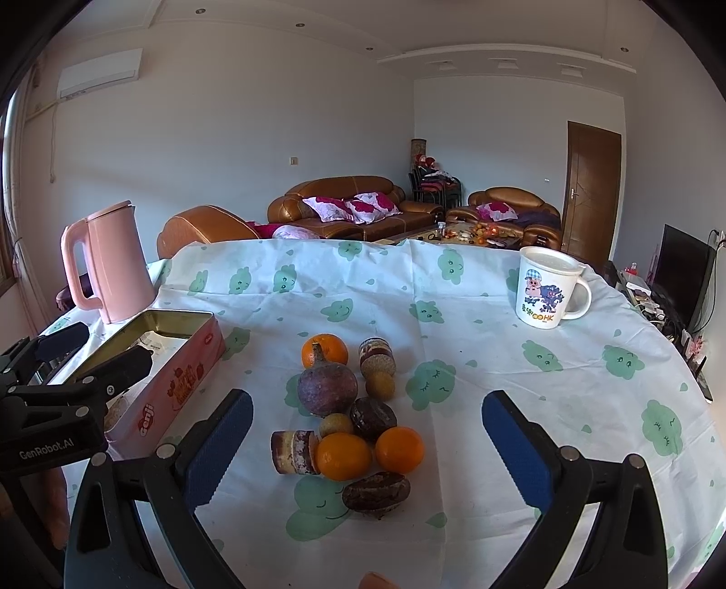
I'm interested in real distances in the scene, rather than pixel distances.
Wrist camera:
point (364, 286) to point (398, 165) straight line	423cm.
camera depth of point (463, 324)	36cm.
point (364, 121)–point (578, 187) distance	324cm.
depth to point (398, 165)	397cm.
